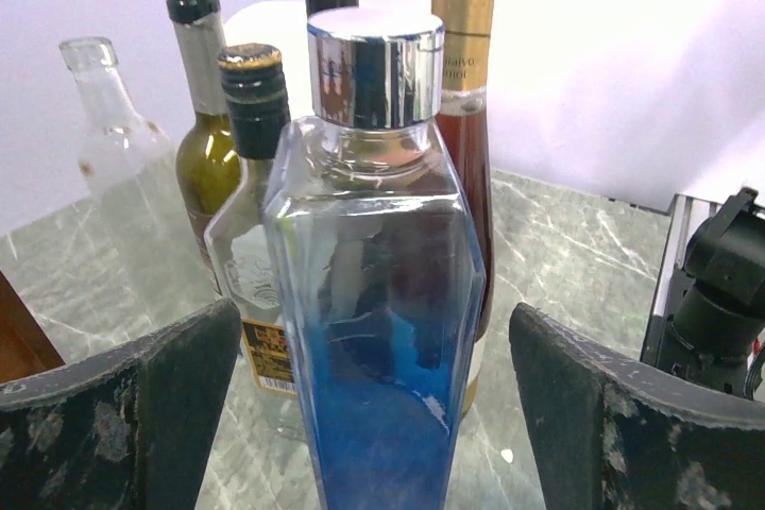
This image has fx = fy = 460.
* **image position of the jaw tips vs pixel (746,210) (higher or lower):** Lower.
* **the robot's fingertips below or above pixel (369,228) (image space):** Below.
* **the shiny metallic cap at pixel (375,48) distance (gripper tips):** 0.081 m.
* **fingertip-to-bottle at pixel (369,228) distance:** 0.047 m.
